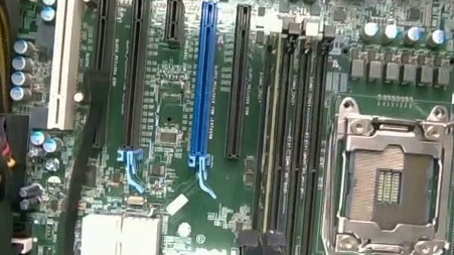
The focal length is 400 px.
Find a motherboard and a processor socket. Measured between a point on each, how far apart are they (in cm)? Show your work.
Motherboard: pixel (282, 90), depth ~ 23.8 cm
Processor socket: pixel (387, 164), depth ~ 23.9 cm
Gap across the image ~ 7.8 cm
Depth gap = 23.9 - 23.8 = 0.1 cm
Distance = sqrt(gap across the image**2 + depth gap**2) = sqrt(7.8**2 + 0.1**2) = 7.8 cm
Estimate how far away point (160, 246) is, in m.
0.240
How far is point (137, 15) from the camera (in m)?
0.232
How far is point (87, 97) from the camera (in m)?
0.216
